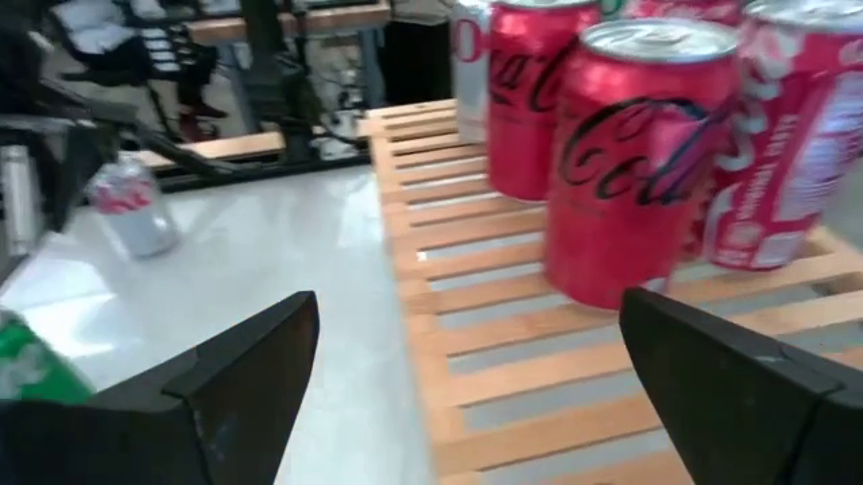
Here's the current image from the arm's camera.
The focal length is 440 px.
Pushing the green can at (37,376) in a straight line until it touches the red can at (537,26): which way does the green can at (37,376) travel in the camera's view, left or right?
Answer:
right
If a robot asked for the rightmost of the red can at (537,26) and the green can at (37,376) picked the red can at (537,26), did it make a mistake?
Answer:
no
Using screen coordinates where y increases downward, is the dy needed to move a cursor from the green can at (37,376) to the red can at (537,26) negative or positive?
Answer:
negative
